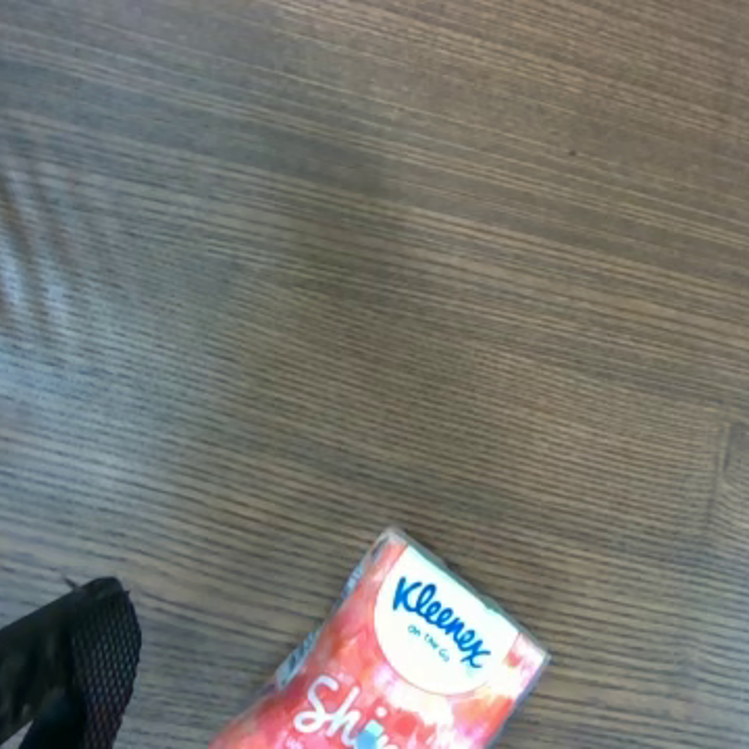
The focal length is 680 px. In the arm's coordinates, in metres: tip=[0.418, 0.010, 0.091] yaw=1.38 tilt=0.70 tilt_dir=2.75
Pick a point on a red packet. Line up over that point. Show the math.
Red packet: pixel (412, 675)
Spot straight below the gripper: (419, 579)
Gap right in the picture ≈ -0.001 m
Gap up in the picture ≈ -0.022 m
Picture right, in the arm's axes = (cos(yaw), sin(yaw)) = (cos(1.38), sin(1.38)) = (0.190, 0.982)
Picture up, in the arm's axes = (-sin(yaw), cos(yaw)) = (-0.982, 0.190)
Move = gap right × picture right + gap up × picture up = -0.001 × (0.190, 0.982) + (-0.022) × (-0.982, 0.190) = (0.021, -0.005) m
Goal = tip + move = (0.418, 0.010) + (0.021, -0.005) = (0.439, 0.005) m
Length of the move = √(0.021² + (-0.005)²) = 0.022 m
Lined up before moving (within 0.02 m)? 0.022 ≥ 0.02, so no
